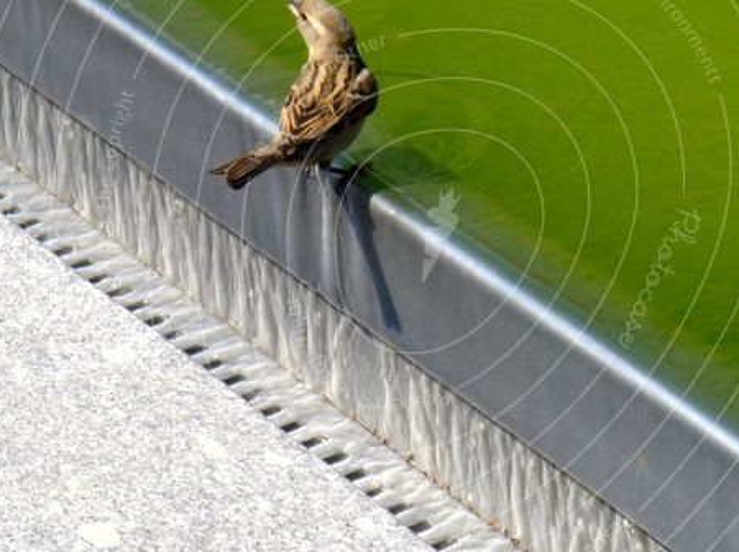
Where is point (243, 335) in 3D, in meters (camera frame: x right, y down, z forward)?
(-0.23, 0.11, 4.20)

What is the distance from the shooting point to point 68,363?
4.02 m

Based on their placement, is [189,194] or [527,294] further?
[189,194]

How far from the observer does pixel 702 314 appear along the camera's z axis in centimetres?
358

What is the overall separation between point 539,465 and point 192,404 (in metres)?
0.66

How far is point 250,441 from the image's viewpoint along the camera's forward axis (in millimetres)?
3837

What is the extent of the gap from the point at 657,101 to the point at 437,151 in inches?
17.9

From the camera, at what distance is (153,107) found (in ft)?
13.6

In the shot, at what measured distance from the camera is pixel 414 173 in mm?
3857

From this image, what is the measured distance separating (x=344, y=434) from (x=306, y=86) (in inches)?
24.6

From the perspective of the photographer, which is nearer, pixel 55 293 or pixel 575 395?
pixel 575 395

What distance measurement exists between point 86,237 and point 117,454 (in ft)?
2.62

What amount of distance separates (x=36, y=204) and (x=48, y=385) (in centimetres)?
68

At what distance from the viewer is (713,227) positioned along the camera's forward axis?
150 inches

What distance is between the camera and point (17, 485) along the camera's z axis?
3.69m

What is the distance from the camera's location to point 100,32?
4.22 meters

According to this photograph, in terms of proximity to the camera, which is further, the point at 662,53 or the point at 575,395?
the point at 662,53

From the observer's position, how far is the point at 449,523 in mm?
3702

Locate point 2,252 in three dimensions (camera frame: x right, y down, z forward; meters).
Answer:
(-0.69, -0.04, 4.35)

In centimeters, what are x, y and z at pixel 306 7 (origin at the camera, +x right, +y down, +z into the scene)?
(-10, -45, 385)

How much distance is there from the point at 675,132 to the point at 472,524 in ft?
2.71
